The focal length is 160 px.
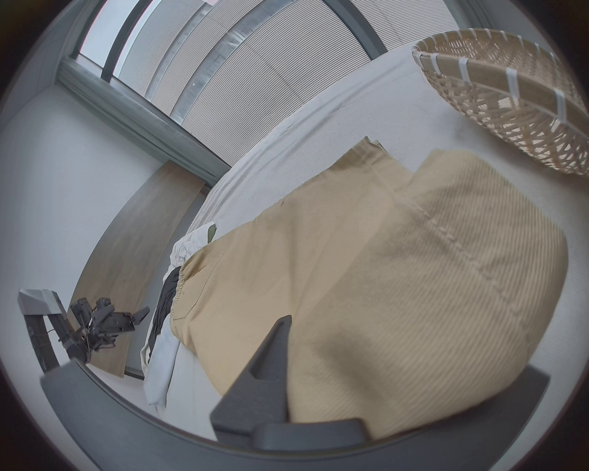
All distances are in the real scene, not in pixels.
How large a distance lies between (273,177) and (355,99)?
10.84 inches

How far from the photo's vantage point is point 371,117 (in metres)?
0.21

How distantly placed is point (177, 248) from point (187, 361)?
1.409ft

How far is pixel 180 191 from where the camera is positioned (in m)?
1.06

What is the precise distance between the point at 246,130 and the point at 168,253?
1015 millimetres

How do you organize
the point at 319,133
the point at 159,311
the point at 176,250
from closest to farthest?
the point at 319,133, the point at 159,311, the point at 176,250

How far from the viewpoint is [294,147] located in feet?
1.16

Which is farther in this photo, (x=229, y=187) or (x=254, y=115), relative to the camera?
(x=254, y=115)

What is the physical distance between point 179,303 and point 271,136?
2.776ft

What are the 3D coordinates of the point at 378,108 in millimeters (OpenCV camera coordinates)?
(146, -220, 206)

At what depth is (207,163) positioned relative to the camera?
1.11 m

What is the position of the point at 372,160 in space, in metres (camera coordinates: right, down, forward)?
(0.092, -0.090, 0.165)

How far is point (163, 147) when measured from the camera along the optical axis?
0.93m

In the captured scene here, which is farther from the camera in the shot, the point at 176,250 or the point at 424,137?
the point at 176,250

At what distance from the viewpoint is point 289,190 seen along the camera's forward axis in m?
0.27

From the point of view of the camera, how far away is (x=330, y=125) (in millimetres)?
290

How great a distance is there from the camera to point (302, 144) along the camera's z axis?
331 mm

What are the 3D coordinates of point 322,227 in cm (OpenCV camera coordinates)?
(3.1, -1.0, 17.5)

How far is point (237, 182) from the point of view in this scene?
56.4 centimetres

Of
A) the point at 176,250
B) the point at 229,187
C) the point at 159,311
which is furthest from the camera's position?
the point at 229,187

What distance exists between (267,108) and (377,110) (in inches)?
40.13

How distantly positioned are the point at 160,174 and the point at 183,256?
97.3 centimetres

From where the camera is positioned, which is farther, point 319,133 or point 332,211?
point 319,133
